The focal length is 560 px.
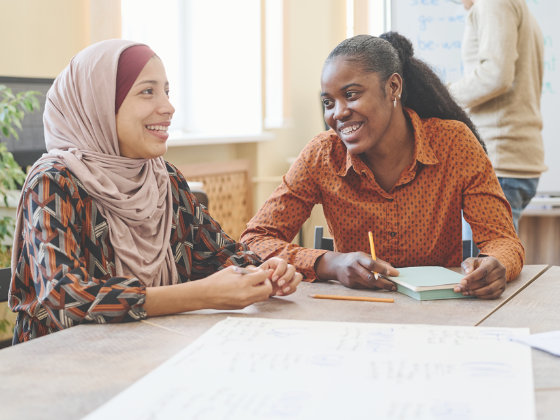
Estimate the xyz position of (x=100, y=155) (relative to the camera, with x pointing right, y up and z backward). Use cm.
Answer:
(-41, 12, -126)

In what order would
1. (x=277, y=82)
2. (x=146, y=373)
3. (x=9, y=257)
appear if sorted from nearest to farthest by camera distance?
(x=146, y=373) < (x=9, y=257) < (x=277, y=82)

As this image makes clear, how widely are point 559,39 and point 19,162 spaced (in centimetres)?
291

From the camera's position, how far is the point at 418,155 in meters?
1.51

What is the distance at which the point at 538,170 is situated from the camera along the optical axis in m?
2.48

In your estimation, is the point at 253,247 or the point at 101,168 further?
the point at 253,247

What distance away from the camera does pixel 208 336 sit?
2.94 ft

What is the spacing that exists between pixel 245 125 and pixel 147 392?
130 inches

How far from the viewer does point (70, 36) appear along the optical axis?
8.47ft

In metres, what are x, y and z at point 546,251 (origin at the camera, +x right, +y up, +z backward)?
(1.66, -0.26, -3.46)

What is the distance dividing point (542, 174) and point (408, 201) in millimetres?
2118

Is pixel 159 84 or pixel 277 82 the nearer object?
pixel 159 84

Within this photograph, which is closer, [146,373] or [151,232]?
[146,373]

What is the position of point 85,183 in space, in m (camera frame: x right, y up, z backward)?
(-0.41, 0.06, -1.18)

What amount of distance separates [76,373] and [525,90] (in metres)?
2.32

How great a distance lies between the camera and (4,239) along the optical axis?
204 centimetres

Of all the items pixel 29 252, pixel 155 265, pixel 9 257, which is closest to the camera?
pixel 29 252

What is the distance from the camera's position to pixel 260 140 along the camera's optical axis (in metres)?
3.85

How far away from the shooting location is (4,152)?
202 cm

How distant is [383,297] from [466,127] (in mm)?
677

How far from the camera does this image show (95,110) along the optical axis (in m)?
1.26

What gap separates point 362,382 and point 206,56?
336cm

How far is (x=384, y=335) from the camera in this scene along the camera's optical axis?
0.89 meters
